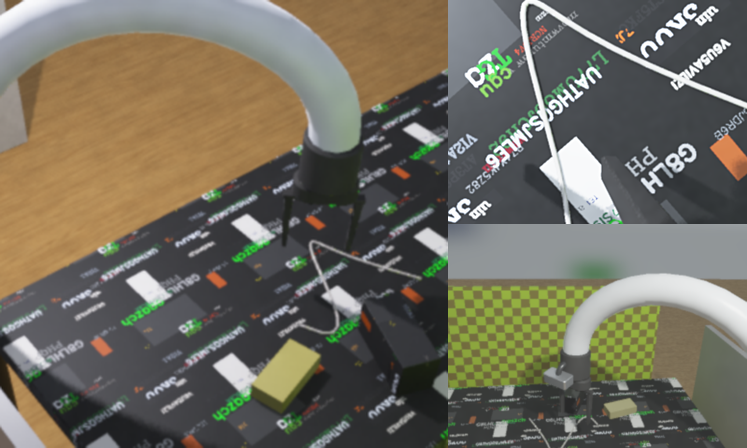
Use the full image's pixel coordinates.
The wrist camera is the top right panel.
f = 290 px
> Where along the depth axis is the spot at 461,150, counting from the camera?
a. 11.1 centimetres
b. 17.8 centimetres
b. 17.8 centimetres
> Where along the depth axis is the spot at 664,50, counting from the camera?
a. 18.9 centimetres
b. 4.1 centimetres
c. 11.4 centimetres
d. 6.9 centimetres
a. 18.9 centimetres
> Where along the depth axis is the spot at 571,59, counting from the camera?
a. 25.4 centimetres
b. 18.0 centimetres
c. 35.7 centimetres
b. 18.0 centimetres
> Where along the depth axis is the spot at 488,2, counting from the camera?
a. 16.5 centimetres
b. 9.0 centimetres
a. 16.5 centimetres
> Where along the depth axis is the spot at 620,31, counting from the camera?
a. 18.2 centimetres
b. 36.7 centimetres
a. 18.2 centimetres
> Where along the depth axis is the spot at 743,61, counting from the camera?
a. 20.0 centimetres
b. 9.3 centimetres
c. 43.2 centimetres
a. 20.0 centimetres
